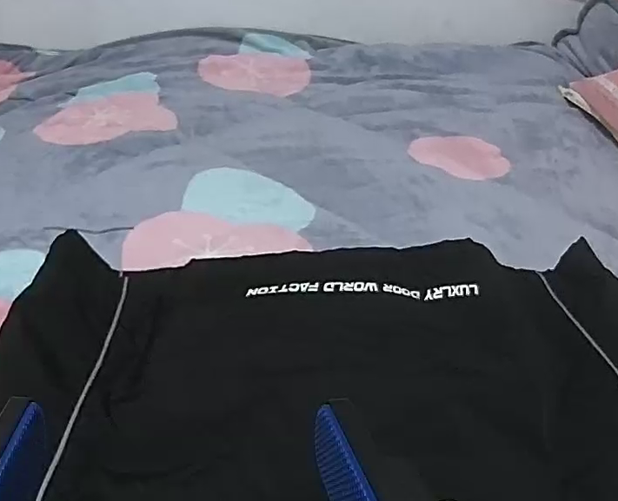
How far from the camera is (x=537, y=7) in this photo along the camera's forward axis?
3.405 feet

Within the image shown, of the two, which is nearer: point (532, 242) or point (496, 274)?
point (496, 274)

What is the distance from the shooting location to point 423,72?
0.991 metres

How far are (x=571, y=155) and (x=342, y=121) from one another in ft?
1.225

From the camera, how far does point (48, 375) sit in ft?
0.976

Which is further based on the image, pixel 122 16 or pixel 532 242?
pixel 122 16

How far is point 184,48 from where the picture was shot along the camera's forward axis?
3.265ft

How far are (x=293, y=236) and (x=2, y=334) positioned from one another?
0.322 m

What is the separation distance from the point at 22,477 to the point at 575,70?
1.206m

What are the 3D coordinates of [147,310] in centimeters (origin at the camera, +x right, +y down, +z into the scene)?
(-11.3, 4.3, 36.5)

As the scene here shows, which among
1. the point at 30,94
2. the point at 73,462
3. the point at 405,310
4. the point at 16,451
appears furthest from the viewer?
the point at 30,94

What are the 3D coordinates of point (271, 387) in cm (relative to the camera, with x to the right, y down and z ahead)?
(-1.9, 7.7, 29.5)

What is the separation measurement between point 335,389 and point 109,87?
30.77 inches

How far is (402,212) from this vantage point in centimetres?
61.7

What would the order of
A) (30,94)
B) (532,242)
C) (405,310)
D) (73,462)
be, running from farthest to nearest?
(30,94) → (532,242) → (405,310) → (73,462)

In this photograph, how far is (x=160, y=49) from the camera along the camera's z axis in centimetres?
99.1

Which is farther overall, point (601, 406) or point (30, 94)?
point (30, 94)

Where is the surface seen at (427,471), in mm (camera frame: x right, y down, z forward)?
(67, 114, 262)

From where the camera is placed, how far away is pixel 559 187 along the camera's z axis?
68.8 centimetres

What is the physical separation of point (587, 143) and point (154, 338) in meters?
0.783

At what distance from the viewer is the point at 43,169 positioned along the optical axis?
2.145 ft

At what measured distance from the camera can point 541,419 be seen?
0.989 feet

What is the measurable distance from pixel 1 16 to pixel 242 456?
112.0cm
